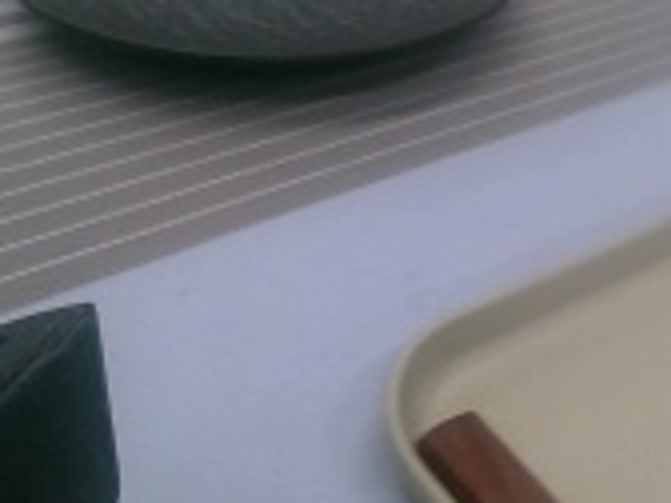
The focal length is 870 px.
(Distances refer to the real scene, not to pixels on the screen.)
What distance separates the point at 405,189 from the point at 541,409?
0.097 metres

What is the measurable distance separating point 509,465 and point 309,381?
0.055 m

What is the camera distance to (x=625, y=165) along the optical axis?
0.283 meters

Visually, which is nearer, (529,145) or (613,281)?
(613,281)

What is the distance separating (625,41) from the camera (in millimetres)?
359

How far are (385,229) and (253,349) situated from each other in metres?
0.061

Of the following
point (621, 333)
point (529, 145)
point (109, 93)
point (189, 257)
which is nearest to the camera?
point (621, 333)

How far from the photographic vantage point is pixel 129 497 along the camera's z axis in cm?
18.2

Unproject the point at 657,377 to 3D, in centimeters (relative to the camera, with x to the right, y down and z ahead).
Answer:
(7.9, 3.1, 20.3)

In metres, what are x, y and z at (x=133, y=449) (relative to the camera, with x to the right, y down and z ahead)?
(-0.043, 0.043, 0.192)

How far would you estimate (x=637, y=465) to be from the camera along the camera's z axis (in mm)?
182

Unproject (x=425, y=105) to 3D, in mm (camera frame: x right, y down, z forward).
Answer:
(33, -52, 313)

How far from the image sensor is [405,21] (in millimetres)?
341

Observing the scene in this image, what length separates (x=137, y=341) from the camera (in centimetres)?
21.9

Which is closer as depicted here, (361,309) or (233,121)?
(361,309)

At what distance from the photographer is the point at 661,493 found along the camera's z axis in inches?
6.95

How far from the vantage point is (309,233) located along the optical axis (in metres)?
0.253

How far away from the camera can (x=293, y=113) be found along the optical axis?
1.006ft

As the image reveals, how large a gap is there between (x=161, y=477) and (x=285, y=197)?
106mm

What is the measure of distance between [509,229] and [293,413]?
94mm

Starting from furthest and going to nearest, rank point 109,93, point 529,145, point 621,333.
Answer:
point 109,93 → point 529,145 → point 621,333

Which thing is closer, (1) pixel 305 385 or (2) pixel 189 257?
(1) pixel 305 385

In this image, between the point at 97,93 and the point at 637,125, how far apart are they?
0.190 metres
